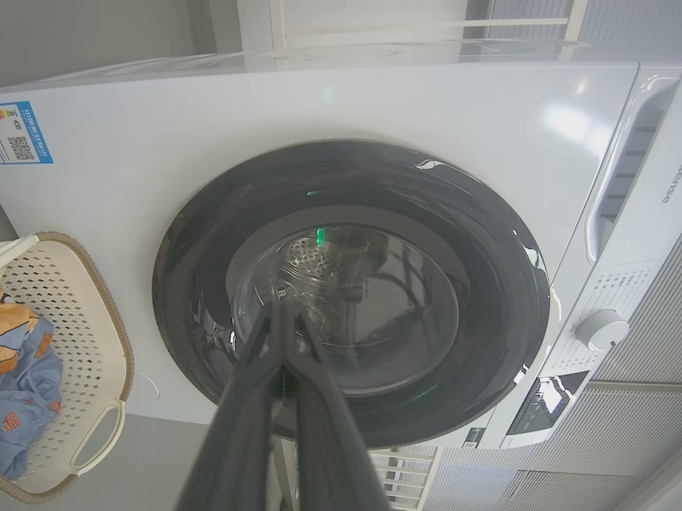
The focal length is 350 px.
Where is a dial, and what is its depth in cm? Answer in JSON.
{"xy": [602, 329], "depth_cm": 38.4}
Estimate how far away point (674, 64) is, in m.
0.257
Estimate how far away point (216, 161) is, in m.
0.351
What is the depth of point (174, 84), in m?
0.318
